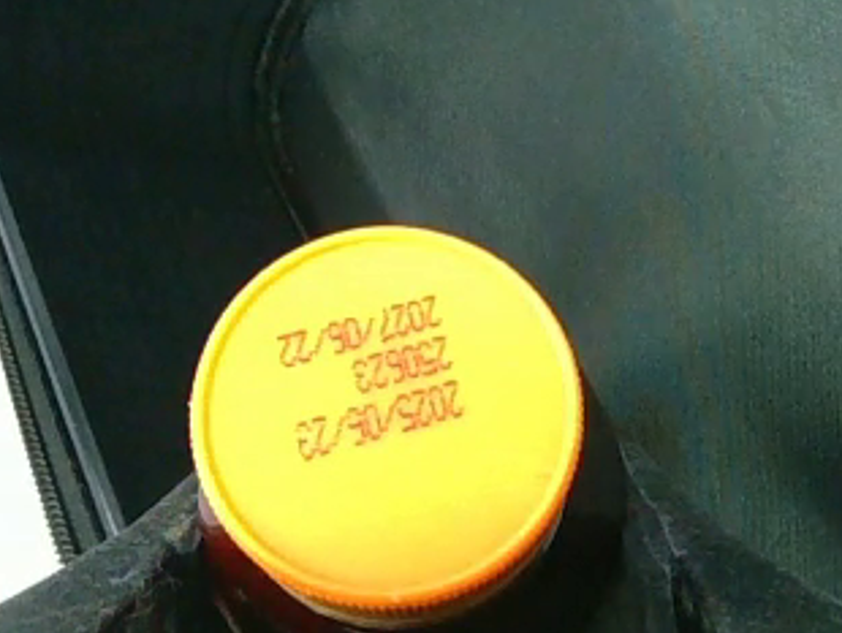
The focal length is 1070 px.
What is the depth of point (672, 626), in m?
0.09
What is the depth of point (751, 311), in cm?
17.9
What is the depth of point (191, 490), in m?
0.12
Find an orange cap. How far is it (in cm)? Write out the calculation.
Position in the image: (387, 398)
Endpoints: (251, 283), (526, 557)
Size in pixels = √((526 - 251)² + (557 - 283)²) = 388 px
Real size ≈ 3.8 cm
Distance from the camera = focal length × real size / size in pixels = 1070 × 3.8 / 388 = 10.5 cm
